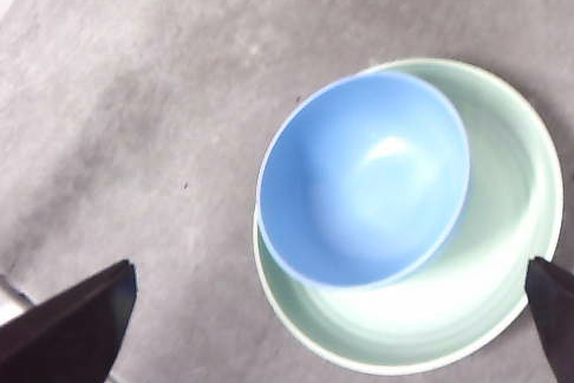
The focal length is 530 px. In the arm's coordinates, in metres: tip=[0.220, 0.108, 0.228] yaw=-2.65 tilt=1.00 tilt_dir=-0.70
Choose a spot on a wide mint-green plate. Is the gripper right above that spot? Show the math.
Wide mint-green plate: at (413, 325)
Going straight down, the gripper lands at: (527, 379)
Gap right in the picture ~ -0.059 m
Gap up in the picture ~ 0.033 m
Picture right, in the arm's axes = (cos(yaw), sin(yaw)) = (cos(-2.65), sin(-2.65)) = (-0.882, -0.472)
Picture up, in the arm's axes = (-sin(yaw), cos(yaw)) = (0.472, -0.882)
Move = gap right * picture right + gap up * picture up = -0.059 * (-0.882, -0.472) + 0.033 * (0.472, -0.882) = (0.068, -0.001) m
Goal = tip + move = (0.220, 0.108) + (0.068, -0.001) = (0.288, 0.107) m
Distance to move = sqrt(0.068**2 + (-0.001)**2) = 0.068 m
Lined up (within 0.02 m)? 0.068 >= 0.02, so no
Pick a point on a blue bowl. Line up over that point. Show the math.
Blue bowl: at (366, 166)
Going straight down, the gripper lands at: (527, 379)
Gap right in the picture ~ -0.080 m
Gap up in the picture ~ 0.140 m
Picture right, in the arm's axes = (cos(yaw), sin(yaw)) = (cos(-2.65), sin(-2.65)) = (-0.882, -0.472)
Picture up, in the arm's axes = (-sin(yaw), cos(yaw)) = (0.472, -0.882)
Move = gap right * picture right + gap up * picture up = -0.080 * (-0.882, -0.472) + 0.140 * (0.472, -0.882) = (0.137, -0.086) m
Goal = tip + move = (0.220, 0.108) + (0.137, -0.086) = (0.357, 0.022) m
Distance to move = sqrt(0.137**2 + (-0.086)**2) = 0.162 m
Already lined up (within 0.02 m)? 0.162 >= 0.02, so no
